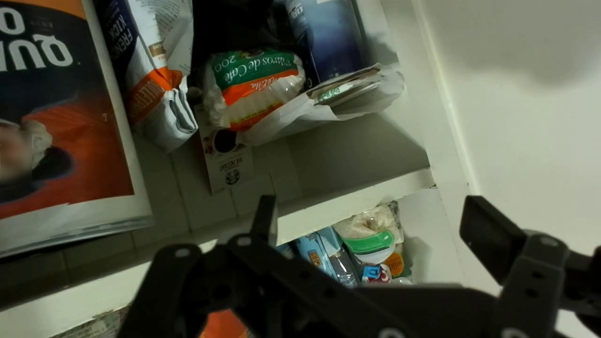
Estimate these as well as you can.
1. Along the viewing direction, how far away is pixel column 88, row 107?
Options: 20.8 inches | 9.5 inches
9.5 inches
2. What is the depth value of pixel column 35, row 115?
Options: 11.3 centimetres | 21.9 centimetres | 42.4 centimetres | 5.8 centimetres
21.9 centimetres
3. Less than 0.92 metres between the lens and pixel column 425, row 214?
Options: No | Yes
Yes
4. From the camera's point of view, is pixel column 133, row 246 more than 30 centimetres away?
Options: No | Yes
Yes
